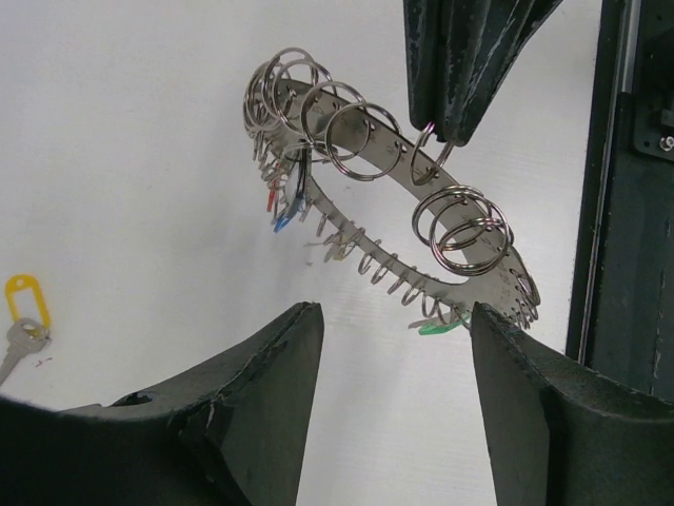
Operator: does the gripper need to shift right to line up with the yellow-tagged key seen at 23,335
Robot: No
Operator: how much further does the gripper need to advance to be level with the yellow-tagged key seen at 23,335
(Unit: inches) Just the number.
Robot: 3.3
